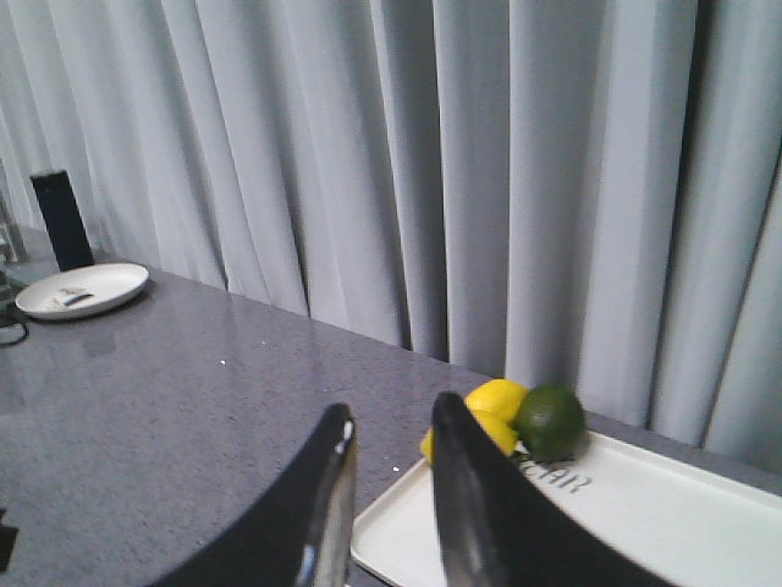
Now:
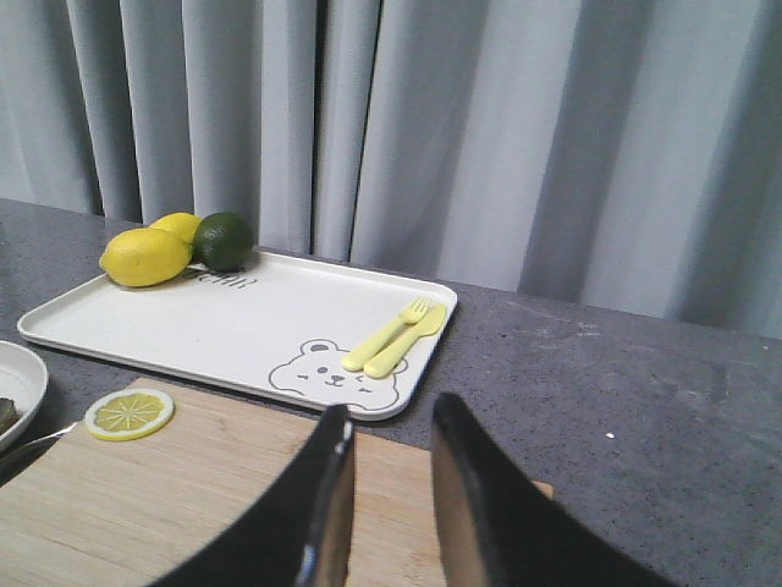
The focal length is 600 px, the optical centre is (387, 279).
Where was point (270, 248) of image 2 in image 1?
[598, 419]
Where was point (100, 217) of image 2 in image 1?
[409, 351]
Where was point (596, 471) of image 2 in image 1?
out of view
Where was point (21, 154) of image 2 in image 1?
[337, 285]
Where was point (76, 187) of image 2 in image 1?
[385, 319]
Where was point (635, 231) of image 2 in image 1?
out of view
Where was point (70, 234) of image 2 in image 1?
[381, 378]
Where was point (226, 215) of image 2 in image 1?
[554, 391]
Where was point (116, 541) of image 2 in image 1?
out of view
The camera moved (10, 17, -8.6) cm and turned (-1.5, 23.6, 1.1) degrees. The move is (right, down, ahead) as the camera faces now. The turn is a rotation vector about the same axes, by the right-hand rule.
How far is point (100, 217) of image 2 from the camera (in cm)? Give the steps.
Same point in image 1: (409, 351)
Lens distortion: small
With the camera's turn undone = (409, 351) rotated by (1.5, -23.6, -1.1) degrees = (152, 342)
Shift in y = 342 - 217 = 125 px
Pixels from centre = 342 - 279 = 63 px
Depth = (focal length · move down - pixels from centre · move ahead) / shift = (600 · 17 - 63 · (-8.6)) / 125 = (10200 - (-541.8)) / 125 = 10741.8 / 125 = 85.9 cm
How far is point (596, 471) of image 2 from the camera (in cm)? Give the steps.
Same point in image 1: out of view, so can't triangulate
Depth ≈ 43.8 cm
